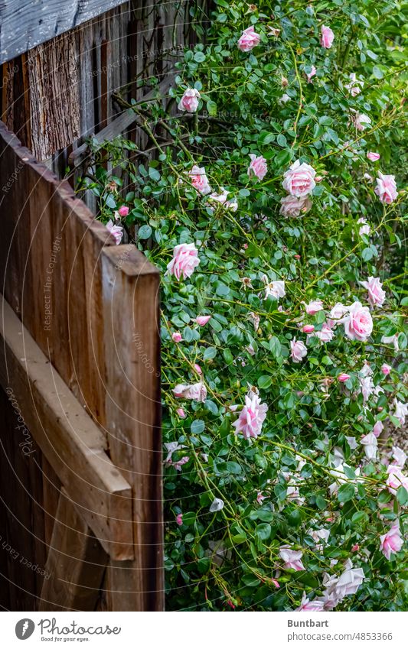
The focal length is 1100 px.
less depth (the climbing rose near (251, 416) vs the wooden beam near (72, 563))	the wooden beam
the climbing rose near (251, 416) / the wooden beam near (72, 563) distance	2 feet
